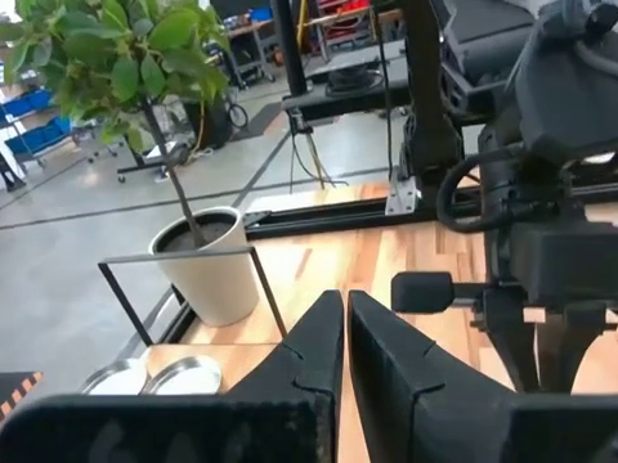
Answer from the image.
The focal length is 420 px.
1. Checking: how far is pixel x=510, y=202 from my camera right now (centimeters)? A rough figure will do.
26cm from the camera.
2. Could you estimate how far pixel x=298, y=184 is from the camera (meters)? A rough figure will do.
3.27m, roughly.
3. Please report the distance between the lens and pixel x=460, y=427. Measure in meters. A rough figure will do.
Somewhere near 0.04m.
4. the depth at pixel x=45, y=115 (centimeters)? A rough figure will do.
555cm or so.
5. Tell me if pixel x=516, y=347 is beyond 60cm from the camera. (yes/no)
No.
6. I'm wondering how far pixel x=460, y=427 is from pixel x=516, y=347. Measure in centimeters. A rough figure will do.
25cm
